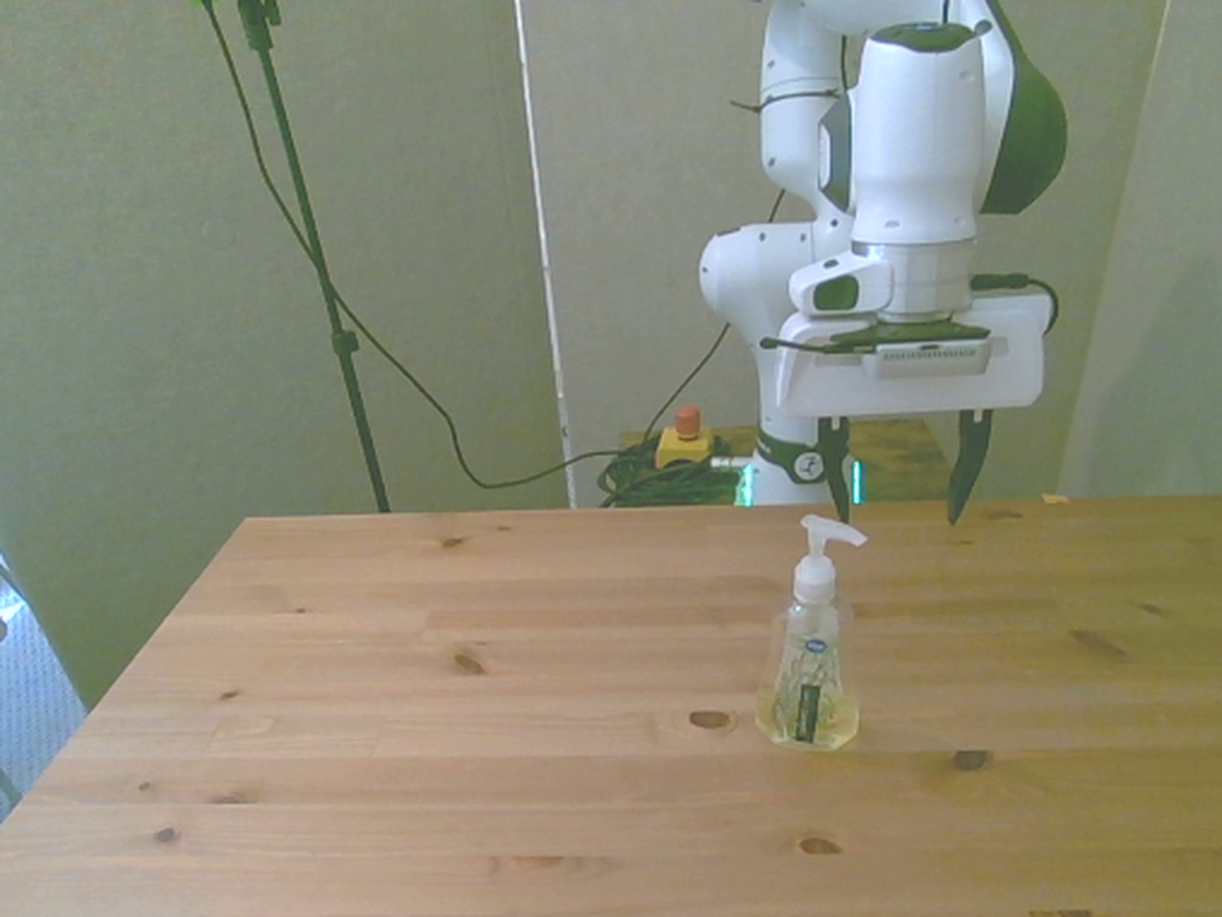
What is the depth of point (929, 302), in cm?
63.8
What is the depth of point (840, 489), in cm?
73.5
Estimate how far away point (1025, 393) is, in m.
0.690
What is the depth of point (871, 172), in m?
0.618
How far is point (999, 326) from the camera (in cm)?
66.9
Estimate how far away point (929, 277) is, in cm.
63.1
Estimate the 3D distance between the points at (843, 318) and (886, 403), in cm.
7.3
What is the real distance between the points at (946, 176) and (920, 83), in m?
0.058
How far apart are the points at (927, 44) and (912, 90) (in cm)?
2.7
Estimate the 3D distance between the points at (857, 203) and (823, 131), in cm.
6.7
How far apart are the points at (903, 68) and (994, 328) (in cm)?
18.3
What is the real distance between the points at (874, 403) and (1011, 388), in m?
0.098
